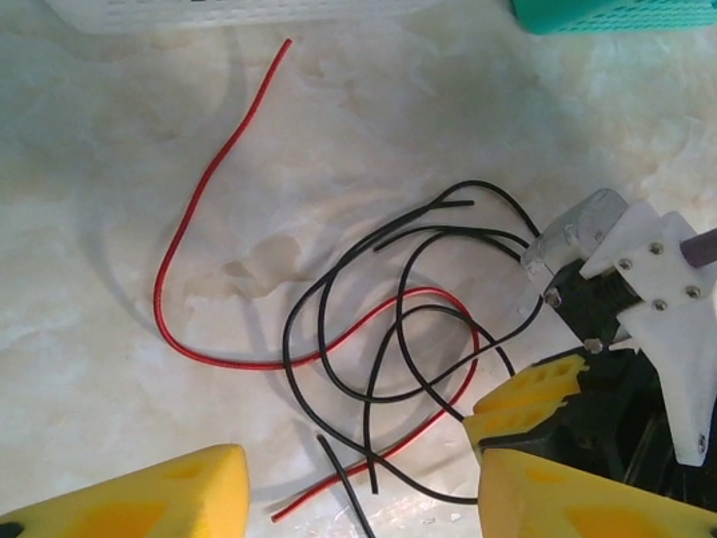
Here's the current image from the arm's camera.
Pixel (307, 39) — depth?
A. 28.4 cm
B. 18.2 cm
A
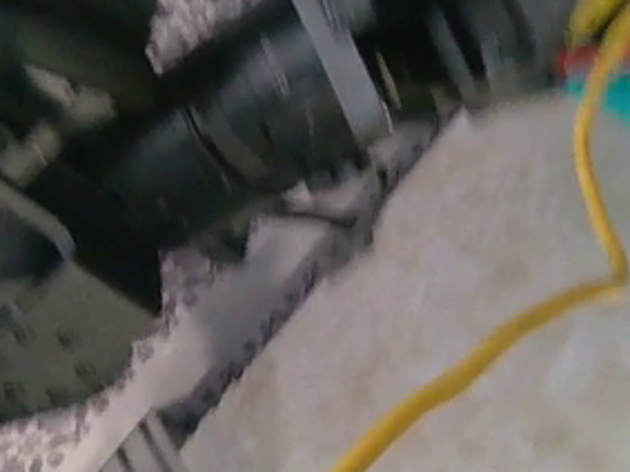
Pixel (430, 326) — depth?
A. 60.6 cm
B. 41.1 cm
A
